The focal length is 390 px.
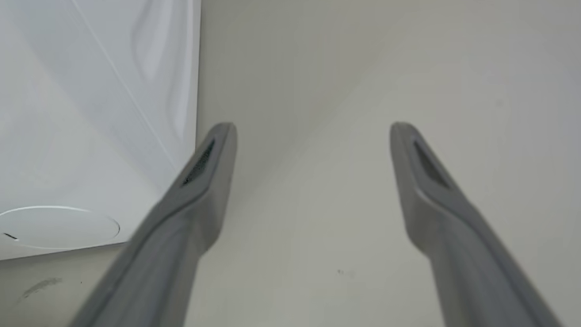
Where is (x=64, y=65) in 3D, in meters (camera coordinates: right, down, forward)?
(-0.139, -0.061, 0.240)

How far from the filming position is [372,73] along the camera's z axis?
59.9 cm

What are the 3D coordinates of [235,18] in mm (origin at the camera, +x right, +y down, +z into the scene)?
(-104, -271, 712)

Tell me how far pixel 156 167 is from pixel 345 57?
371mm

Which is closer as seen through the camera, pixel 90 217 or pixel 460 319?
pixel 460 319

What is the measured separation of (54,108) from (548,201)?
50.9 centimetres

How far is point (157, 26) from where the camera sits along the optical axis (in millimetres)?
442

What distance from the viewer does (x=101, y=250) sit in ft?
1.604

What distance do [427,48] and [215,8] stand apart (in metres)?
0.405

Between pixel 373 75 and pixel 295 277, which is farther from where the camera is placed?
pixel 373 75

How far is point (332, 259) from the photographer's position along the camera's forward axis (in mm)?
457

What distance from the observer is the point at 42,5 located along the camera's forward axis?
22.1 centimetres

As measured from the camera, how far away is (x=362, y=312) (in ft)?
1.392

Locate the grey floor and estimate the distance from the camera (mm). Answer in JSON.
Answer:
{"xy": [514, 149], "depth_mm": 500}

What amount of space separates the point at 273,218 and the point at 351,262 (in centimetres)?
10.6

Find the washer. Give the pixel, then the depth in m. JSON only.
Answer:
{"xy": [1, 68], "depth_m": 0.228}

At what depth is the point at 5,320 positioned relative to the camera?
1.498ft

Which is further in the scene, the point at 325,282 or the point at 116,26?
the point at 325,282

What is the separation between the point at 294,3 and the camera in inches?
28.23
